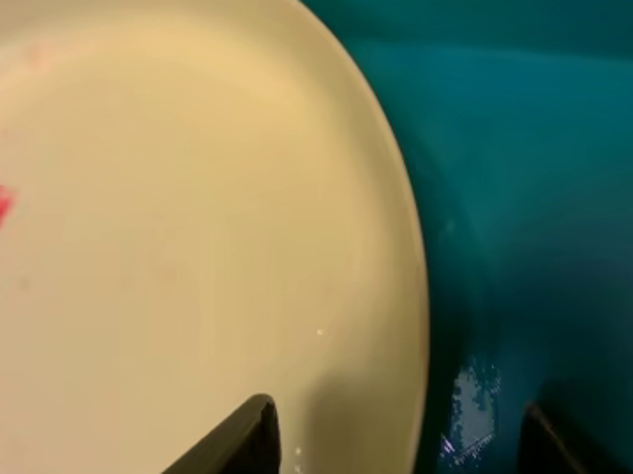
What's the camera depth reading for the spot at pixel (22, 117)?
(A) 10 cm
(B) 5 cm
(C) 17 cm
C
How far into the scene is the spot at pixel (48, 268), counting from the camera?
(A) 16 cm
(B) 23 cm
A
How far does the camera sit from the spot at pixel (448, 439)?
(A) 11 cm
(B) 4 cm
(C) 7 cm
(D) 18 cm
A
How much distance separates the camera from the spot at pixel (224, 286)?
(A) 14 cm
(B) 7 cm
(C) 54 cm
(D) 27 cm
A
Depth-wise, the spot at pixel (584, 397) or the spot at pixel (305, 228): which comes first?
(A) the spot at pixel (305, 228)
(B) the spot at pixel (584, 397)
B
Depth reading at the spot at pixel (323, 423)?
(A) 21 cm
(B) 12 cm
B
